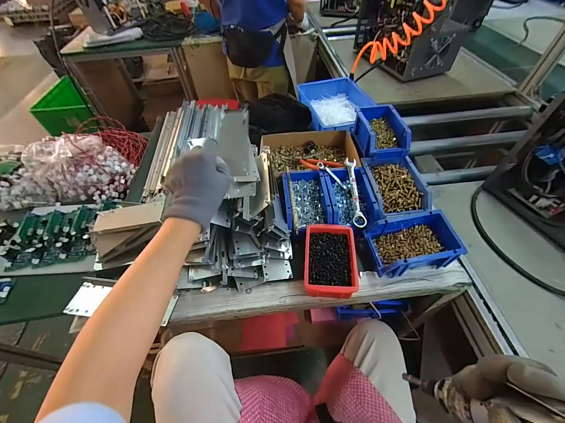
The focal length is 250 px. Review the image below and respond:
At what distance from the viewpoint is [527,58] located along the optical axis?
129.3cm

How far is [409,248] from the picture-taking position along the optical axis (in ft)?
1.697

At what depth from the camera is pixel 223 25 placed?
4.090ft

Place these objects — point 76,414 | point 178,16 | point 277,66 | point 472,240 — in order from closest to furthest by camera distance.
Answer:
point 76,414, point 472,240, point 277,66, point 178,16

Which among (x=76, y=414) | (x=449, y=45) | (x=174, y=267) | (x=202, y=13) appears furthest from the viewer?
(x=202, y=13)

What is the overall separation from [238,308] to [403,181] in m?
0.471

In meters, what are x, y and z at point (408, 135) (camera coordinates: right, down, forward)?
(0.308, -0.186, 0.612)

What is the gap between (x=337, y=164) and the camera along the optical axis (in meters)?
0.724

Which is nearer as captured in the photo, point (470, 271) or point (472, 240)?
point (470, 271)

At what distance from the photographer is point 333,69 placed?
1335 millimetres

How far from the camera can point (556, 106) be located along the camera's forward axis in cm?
50.1

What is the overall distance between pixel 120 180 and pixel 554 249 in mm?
1137

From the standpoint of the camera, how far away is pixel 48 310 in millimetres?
568

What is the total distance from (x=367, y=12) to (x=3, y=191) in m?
1.596

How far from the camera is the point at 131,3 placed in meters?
1.646

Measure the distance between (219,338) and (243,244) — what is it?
431mm

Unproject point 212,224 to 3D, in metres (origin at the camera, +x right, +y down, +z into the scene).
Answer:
(-0.140, 0.027, 0.500)

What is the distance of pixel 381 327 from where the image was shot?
64.7cm

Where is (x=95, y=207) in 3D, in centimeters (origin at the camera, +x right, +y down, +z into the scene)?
(-55.2, -1.3, 74.0)

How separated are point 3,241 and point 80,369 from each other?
711mm

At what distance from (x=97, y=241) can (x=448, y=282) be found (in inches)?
29.53

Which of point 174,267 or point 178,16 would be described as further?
point 178,16

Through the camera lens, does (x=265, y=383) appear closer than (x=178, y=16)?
Yes
